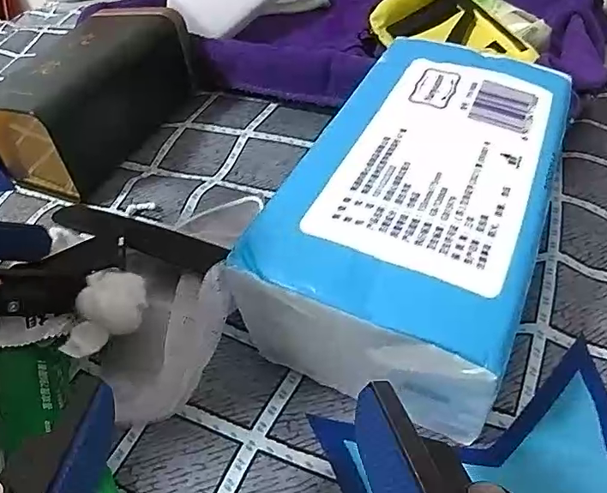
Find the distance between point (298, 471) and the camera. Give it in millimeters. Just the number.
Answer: 162
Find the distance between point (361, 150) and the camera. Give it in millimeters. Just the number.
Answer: 184
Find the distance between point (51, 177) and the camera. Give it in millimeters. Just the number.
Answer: 265
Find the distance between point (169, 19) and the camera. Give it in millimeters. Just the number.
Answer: 290
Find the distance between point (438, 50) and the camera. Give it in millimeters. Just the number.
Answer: 226
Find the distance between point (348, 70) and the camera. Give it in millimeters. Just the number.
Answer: 274
